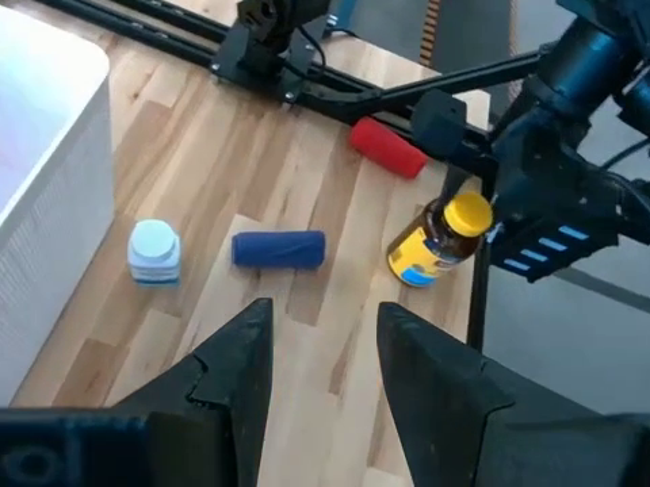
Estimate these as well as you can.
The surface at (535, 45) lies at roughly 94.3 inches from the camera.
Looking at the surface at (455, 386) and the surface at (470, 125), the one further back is the surface at (470, 125).
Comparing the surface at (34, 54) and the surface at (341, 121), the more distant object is the surface at (341, 121).
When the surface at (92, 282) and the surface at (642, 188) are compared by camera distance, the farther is the surface at (642, 188).
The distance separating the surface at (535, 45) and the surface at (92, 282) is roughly 102.9 inches.
